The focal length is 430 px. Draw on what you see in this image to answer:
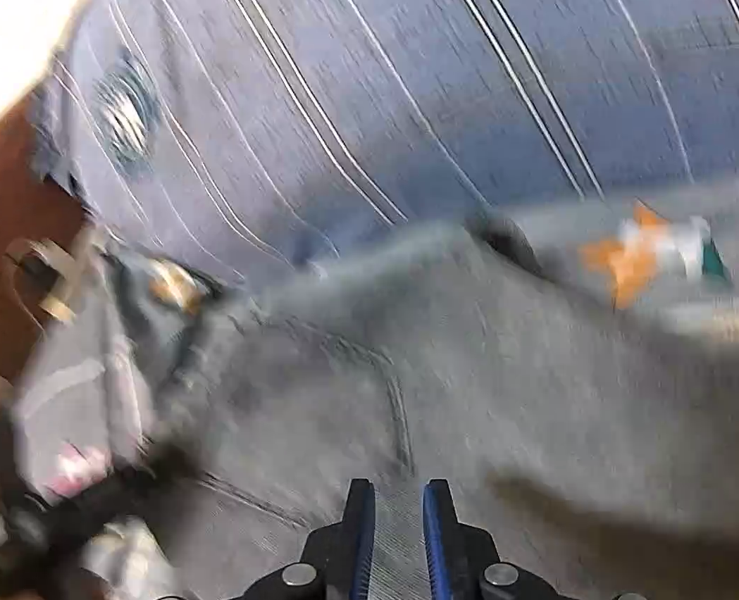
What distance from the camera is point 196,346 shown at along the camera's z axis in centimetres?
52.0

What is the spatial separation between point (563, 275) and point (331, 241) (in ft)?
0.812

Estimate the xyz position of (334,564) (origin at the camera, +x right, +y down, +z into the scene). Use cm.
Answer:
(-0.8, 5.7, 8.1)

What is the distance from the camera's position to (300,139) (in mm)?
363

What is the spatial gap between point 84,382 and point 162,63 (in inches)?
15.59

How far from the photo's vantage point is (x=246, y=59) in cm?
33.6

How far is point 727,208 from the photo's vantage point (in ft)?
0.644

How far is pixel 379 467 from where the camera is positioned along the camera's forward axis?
201 millimetres

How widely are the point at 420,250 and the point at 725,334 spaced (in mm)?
182

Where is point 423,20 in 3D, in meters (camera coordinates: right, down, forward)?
(0.034, -0.200, 0.258)

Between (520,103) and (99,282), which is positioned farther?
(99,282)

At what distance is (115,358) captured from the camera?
19.22 inches

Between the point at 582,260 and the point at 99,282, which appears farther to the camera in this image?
the point at 99,282

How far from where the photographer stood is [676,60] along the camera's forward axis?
0.626 feet

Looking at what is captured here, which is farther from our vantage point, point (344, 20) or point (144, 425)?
point (144, 425)

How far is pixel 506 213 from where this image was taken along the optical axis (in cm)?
32.4

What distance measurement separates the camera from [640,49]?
200 mm

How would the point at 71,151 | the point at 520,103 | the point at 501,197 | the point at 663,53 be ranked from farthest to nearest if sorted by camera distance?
the point at 71,151 → the point at 501,197 → the point at 520,103 → the point at 663,53

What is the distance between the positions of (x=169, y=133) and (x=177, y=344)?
0.255 m

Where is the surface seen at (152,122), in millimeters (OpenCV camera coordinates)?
(-249, -215, 430)

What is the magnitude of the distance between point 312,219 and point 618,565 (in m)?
0.379

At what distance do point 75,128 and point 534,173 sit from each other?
0.609 metres

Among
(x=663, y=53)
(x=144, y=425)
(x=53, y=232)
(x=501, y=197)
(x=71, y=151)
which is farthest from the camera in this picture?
(x=53, y=232)
